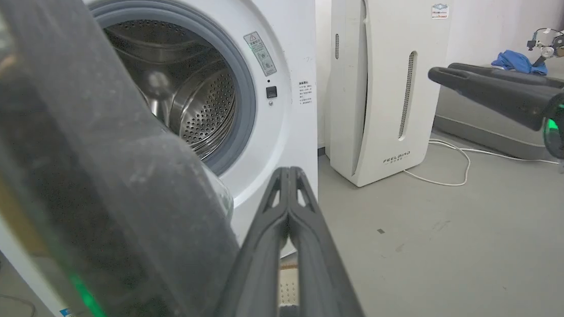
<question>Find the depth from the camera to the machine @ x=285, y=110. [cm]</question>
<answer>That's 52.7 centimetres.</answer>
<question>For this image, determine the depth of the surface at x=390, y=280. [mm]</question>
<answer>It's about 631 millimetres away.</answer>
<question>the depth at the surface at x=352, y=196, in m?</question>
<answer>About 0.951 metres from the camera.</answer>
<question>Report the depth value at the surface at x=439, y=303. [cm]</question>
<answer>Depth: 56.1 centimetres.</answer>
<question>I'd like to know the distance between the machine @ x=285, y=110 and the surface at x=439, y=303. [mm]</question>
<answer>576 millimetres</answer>
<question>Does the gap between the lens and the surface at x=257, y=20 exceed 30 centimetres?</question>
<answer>Yep.</answer>
